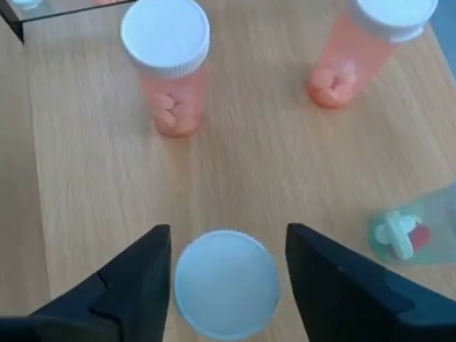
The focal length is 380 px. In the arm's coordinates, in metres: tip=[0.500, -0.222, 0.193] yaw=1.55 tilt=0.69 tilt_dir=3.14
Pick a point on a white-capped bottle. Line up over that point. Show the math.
White-capped bottle: at (225, 287)
Where the gripper would land: (235, 238)
Gap right in the picture ≈ -0.004 m
Gap up in the picture ≈ -0.014 m
Picture right, in the arm's axes = (cos(yaw), sin(yaw)) = (cos(1.55), sin(1.55)) = (0.021, 1.000)
Picture up, in the arm's axes = (-sin(yaw), cos(yaw)) = (-1.000, 0.021)
Move = gap right · picture right + gap up · picture up = -0.004 · (0.021, 1.000) + (-0.014) · (-1.000, 0.021) = (0.014, -0.004) m
New position = tip + move = (0.500, -0.222) + (0.014, -0.004) = (0.514, -0.226) m
Distance to move = √(0.014² + (-0.004)²) = 0.015 m
Already lined up (within 0.02 m)? 0.015 < 0.02, so yes
